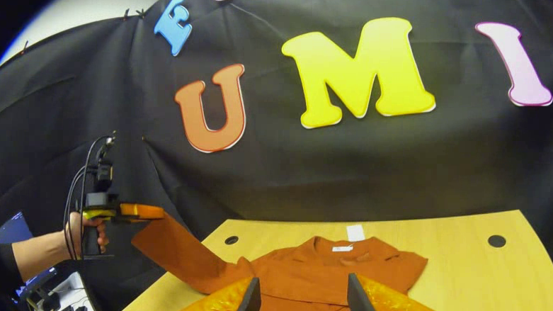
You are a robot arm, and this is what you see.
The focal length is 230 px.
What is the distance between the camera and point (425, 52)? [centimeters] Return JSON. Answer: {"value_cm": 43.5}
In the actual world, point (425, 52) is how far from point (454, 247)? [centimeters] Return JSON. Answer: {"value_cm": 58.1}
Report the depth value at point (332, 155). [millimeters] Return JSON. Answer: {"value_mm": 620}
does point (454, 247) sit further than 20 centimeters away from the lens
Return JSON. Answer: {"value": true}
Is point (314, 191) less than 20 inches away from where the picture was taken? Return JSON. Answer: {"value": false}
